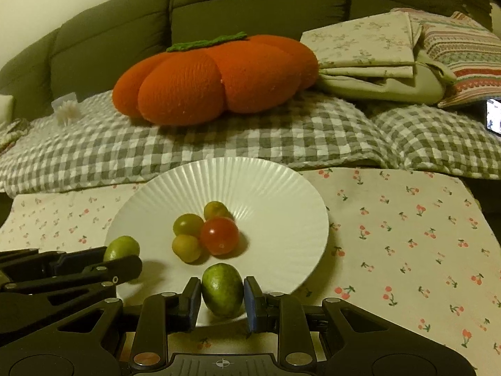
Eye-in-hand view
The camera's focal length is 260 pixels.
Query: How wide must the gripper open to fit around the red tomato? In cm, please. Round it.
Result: ~4 centimetres
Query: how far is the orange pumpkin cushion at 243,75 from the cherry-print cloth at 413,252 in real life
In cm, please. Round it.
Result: ~29 centimetres
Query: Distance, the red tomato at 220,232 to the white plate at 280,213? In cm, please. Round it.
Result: ~6 centimetres
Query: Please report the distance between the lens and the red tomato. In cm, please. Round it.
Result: ~23 centimetres
